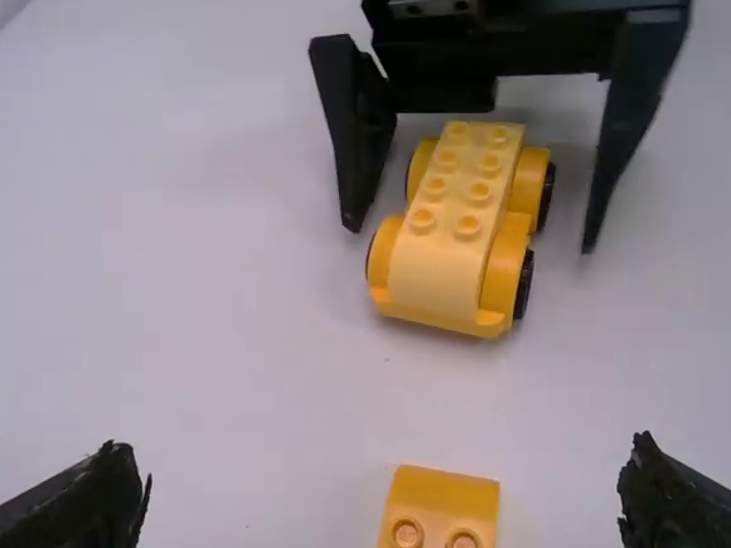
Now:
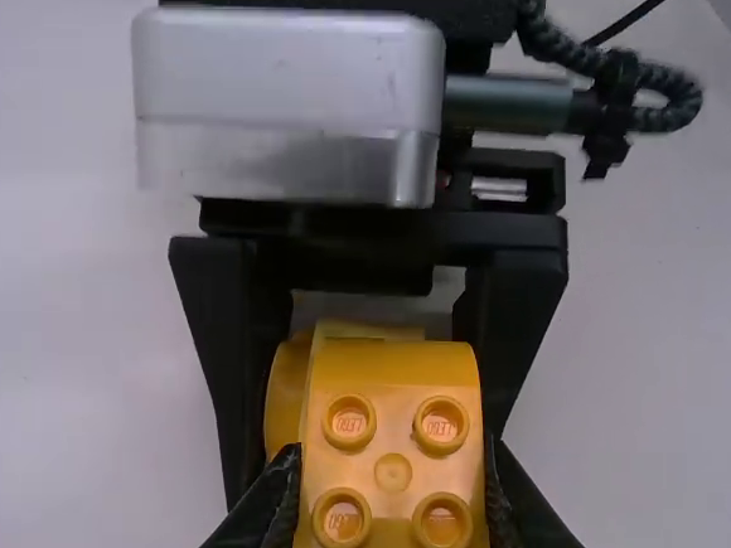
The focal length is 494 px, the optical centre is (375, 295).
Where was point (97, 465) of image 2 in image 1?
[288, 239]
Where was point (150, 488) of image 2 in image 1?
[324, 249]
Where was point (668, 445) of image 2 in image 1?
[722, 208]
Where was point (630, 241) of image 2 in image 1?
[700, 76]
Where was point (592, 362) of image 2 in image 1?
[658, 160]
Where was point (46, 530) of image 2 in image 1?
[261, 272]
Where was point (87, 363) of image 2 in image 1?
[273, 187]
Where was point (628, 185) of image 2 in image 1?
[702, 36]
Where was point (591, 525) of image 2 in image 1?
[651, 258]
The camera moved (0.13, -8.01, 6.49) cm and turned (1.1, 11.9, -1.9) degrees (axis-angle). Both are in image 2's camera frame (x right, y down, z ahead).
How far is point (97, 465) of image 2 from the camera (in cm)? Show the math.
In image 1: (288, 239)
Lens distortion: small
Corrected for the turn = (288, 239) rotated by (-1.1, -11.9, 1.9) degrees = (179, 241)
Shift in y = 241 - 465 = -224 px
Pixels from centre = 241 - 295 = -54 px
Depth = (focal length * move down - pixels from centre * move ahead) / shift = (494 * (-8.01) - (-54) * 6.49) / (-224) = (-3956.94 - (-350.46)) / (-224) = -3606.48 / (-224) = 16.1 cm
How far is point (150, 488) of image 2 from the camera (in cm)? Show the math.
In image 1: (324, 249)
Lens distortion: small
Corrected for the turn = (324, 249) rotated by (-1.1, -11.9, 1.9) degrees = (218, 253)
Shift in y = 253 - 488 = -235 px
Pixels from centre = 253 - 295 = -42 px
Depth = (focal length * move down - pixels from centre * move ahead) / shift = (494 * (-8.01) - (-42) * 6.49) / (-235) = (-3956.94 - (-272.58)) / (-235) = -3684.36 / (-235) = 15.7 cm
